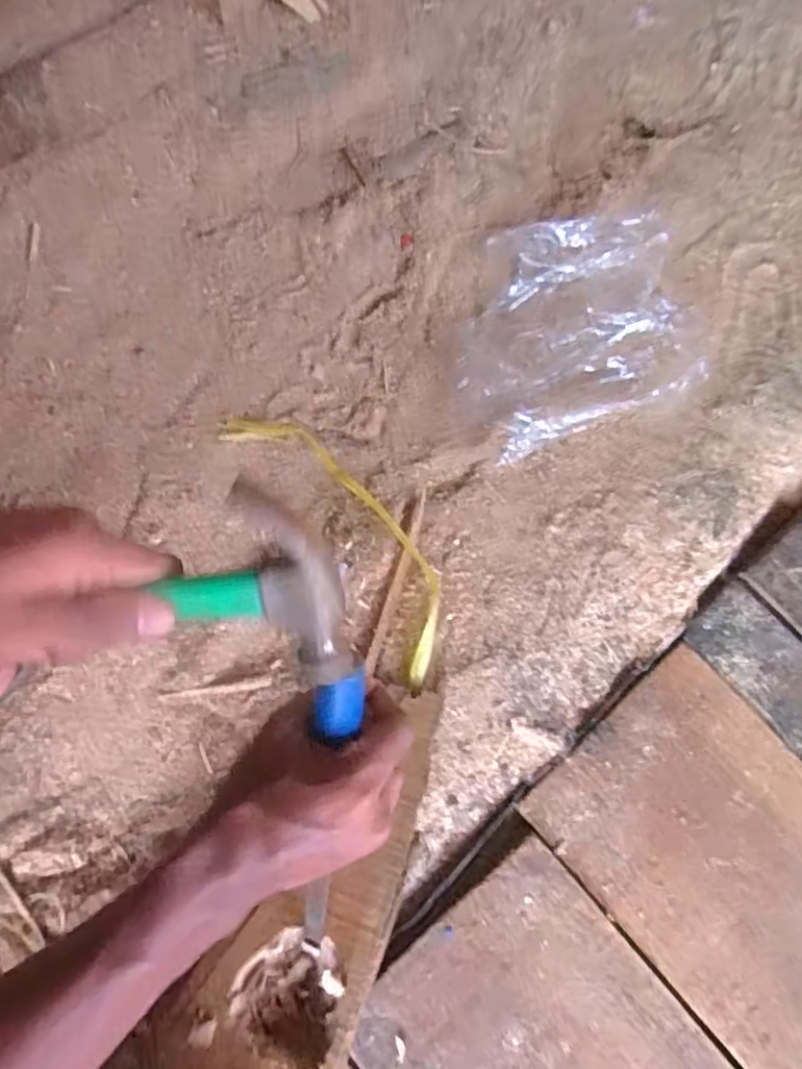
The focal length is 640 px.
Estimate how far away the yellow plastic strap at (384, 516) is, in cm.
53.0
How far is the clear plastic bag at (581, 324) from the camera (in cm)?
57.6
